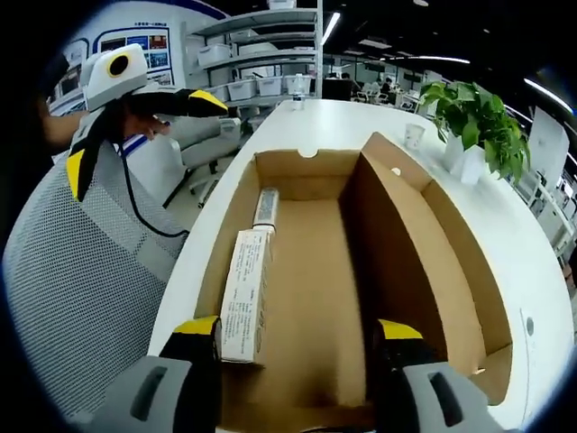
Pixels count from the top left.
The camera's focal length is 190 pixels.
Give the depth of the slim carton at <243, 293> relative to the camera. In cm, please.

about 13.4 centimeters

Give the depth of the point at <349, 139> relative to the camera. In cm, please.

about 51.9 centimeters

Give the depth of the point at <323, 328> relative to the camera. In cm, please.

about 17.0 centimeters

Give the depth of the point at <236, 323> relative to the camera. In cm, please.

about 11.8 centimeters

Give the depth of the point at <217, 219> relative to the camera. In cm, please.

about 28.4 centimeters

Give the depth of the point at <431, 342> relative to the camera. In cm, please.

about 9.0 centimeters

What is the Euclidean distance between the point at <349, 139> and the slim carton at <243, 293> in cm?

about 54.5 centimeters

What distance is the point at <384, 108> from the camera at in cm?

about 110.3 centimeters

